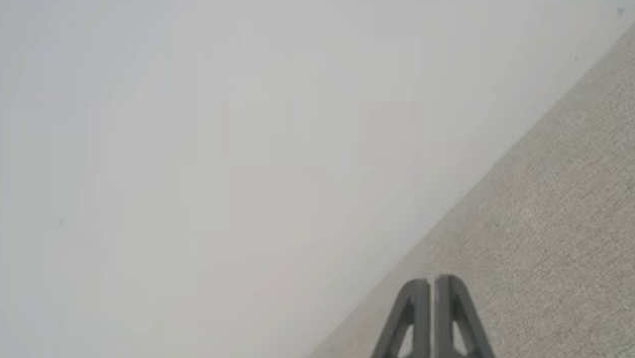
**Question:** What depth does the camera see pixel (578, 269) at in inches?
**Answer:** 9.2 inches.

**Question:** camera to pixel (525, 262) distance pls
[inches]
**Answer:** 10.8 inches.

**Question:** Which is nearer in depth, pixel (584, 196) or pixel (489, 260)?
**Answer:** Pixel (584, 196).

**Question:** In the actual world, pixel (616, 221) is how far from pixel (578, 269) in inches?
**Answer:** 1.2 inches.

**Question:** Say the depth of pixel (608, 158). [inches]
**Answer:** 10.4 inches.

